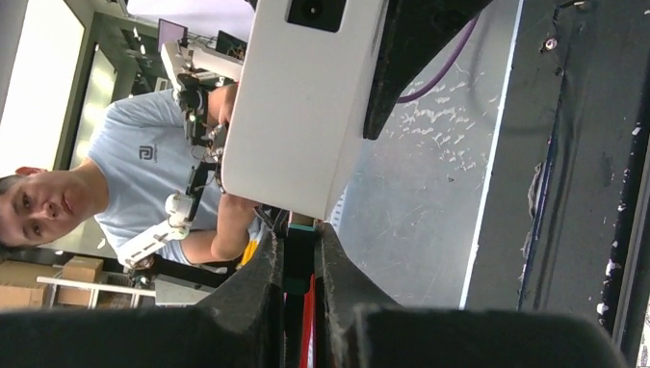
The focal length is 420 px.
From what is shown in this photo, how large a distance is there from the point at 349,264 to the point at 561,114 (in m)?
0.294

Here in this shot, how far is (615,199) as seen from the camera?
0.275m

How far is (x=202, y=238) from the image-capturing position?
1.053m

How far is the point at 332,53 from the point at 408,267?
1.427 ft

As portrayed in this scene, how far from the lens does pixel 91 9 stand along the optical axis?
459.6cm

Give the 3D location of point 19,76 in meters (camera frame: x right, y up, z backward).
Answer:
(-2.848, 1.001, -3.684)

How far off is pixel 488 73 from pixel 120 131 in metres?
0.972

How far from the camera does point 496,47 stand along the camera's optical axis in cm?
41.2

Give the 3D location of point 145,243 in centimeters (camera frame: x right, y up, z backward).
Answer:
(-38.9, -12.8, -88.3)

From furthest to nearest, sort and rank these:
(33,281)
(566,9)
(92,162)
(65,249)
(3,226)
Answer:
(65,249) → (33,281) → (92,162) → (3,226) → (566,9)

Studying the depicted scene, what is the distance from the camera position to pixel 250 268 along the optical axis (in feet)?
0.315

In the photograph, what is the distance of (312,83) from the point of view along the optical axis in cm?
7.8

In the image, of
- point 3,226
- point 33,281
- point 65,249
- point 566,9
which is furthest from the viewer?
point 65,249

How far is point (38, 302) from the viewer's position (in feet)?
10.408

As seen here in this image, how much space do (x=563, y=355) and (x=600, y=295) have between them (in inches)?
11.50

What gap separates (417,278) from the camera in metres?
0.464

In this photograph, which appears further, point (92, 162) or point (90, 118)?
point (90, 118)

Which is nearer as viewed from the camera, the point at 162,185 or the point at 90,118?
the point at 162,185

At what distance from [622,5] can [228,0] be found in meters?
2.969

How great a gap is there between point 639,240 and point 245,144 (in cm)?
27.3

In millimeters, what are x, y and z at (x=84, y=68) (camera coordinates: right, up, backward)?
(-2731, 1305, -4531)

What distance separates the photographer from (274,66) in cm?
7.9

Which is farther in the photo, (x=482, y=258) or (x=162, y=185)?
(x=162, y=185)
